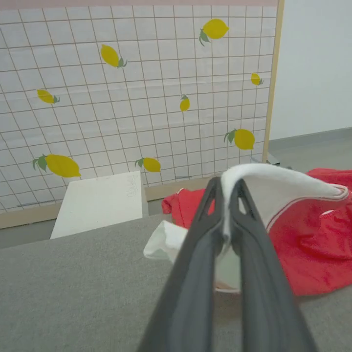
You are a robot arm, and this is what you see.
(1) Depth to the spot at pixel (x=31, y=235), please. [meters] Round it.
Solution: 0.83
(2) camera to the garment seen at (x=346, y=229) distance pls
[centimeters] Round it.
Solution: 24
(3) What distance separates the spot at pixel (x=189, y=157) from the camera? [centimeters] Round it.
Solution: 82
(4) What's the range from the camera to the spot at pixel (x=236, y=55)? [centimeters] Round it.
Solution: 65
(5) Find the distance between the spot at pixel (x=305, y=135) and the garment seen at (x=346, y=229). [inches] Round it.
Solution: 39
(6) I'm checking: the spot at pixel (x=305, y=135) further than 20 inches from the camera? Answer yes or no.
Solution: Yes
